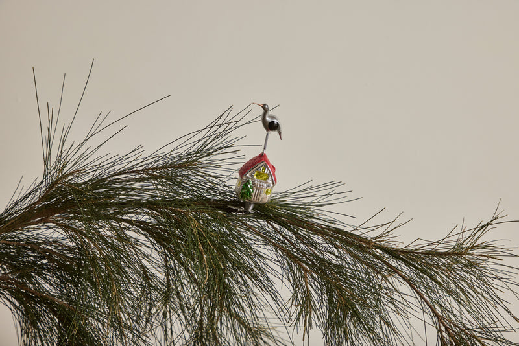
How far apart are point [249, 229] and point [50, 166] in real space, point to point? A rough figure will do.
The Euclidean distance from point [249, 229] to point [50, 166] measures 24 centimeters.
What depth does the camera see the red roof at? A rough figure will do.
The depth of the red roof is 96 centimeters.
depth of point [114, 269]
A rough figure will do.
In this image, the depth of point [114, 269] is roughly 94 centimeters.
How far apart are point [114, 269] and the red roof at [256, 162] in real space, point to point? A rough figure will do.
The distance from point [114, 269] to the red roof at [256, 162] is 21 centimeters.
What's the distance from my viewpoint to point [249, 229]? A rough figure will do.
Looking through the camera, point [249, 229] is about 96 centimeters away.
Quick one: depth of point [50, 166]? A rough figure will do.
From the lens, point [50, 166] is about 94 centimeters away.
Taking 40 centimeters as the threshold, is point [224, 272] beyond it from the camera?
yes
